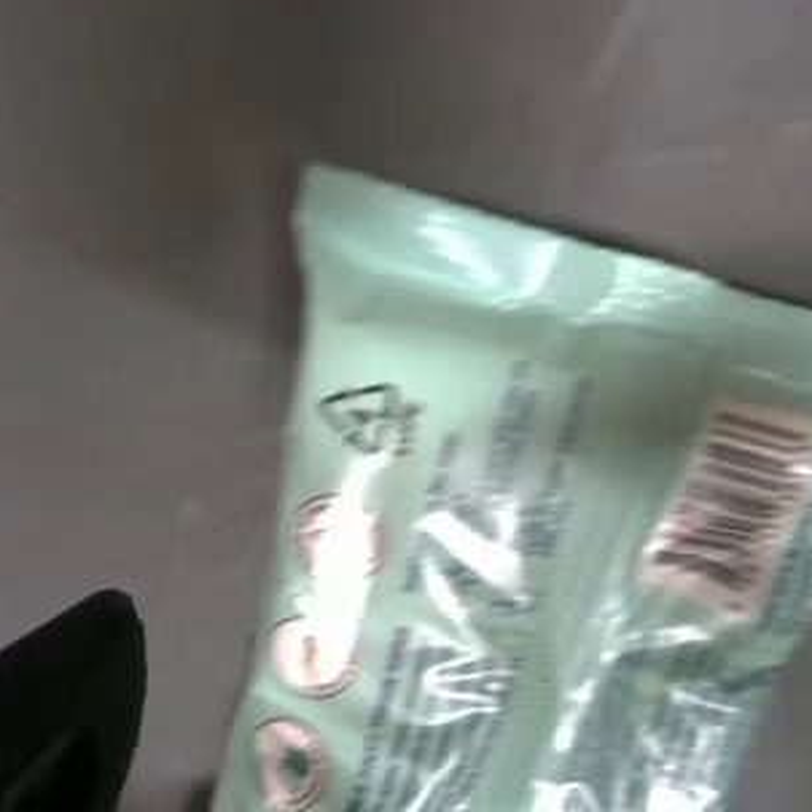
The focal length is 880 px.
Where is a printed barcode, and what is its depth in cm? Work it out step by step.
Position in the image: (751, 474)
Opposite edges: (693, 600), (779, 409)
Apparent span = √((779 − 693)² + (600 − 409)²) = 209 px
True span ≈ 3.1 cm
Depth = focal length × true span / apparent span = 880 × 3.1 / 209 = 13.1 cm
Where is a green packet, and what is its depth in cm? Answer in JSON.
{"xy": [603, 439], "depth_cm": 12.5}
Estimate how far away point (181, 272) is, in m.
0.127
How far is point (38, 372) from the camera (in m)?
0.132
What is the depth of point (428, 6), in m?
0.117
